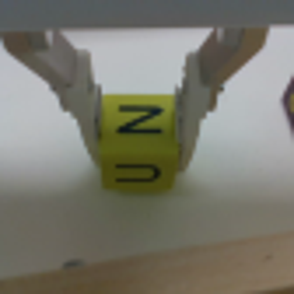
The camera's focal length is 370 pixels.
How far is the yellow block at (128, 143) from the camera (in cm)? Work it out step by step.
Physical span ≈ 3.8 cm
Opposite edges: (99, 143), (176, 143)
Span in the image = 176 - 99 = 77 px
Depth = focal length * physical span / span in the image = 370 * 3.8 / 77 = 18.3 cm
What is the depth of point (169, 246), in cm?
17.6
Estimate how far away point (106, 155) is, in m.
0.180
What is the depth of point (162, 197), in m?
0.190
